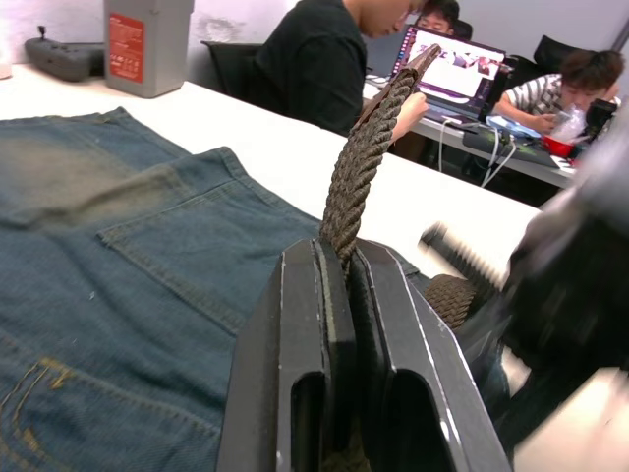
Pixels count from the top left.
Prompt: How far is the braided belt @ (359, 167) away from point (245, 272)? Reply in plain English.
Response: About 8.4 inches, straight-line.

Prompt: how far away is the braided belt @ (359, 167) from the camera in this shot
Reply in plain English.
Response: Roughly 3.6 inches from the viewpoint.

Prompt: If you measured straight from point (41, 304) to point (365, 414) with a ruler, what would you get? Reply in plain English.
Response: Looks like 8.7 inches.

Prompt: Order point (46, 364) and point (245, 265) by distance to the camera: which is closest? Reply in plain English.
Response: Point (46, 364) is closer to the camera.

